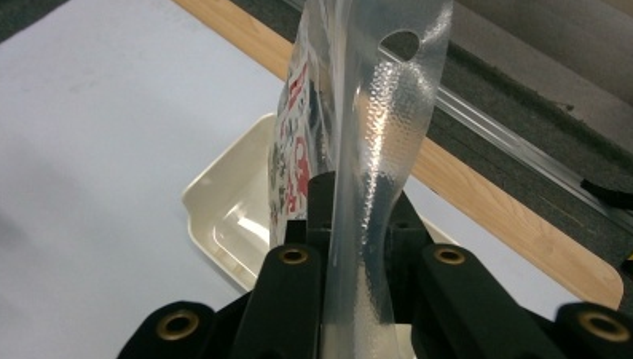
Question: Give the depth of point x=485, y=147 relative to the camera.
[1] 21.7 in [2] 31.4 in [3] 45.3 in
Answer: [3]

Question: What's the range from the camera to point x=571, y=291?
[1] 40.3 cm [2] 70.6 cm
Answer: [1]

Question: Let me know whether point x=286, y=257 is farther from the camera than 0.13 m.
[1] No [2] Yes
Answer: [1]

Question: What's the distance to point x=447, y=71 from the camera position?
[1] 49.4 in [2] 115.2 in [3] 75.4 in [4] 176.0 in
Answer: [1]

